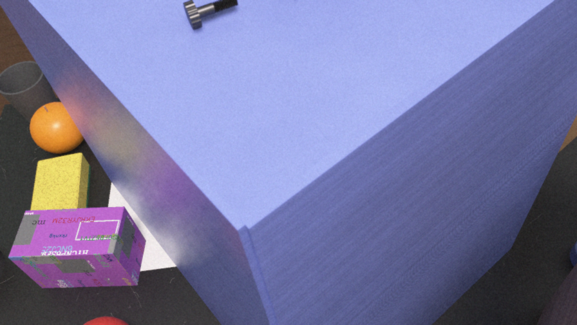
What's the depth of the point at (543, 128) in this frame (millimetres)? The depth is 394 millimeters.
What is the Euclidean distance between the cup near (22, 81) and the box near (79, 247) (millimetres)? I'd say 353 millimeters.
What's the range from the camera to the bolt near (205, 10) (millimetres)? I'd say 270 millimeters.
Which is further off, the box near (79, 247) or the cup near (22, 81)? The cup is deeper.
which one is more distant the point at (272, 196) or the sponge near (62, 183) The sponge near (62, 183) lies farther out.
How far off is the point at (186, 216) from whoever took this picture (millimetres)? 297 millimeters from the camera.
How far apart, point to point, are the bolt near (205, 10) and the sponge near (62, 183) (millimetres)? I get 517 millimeters.
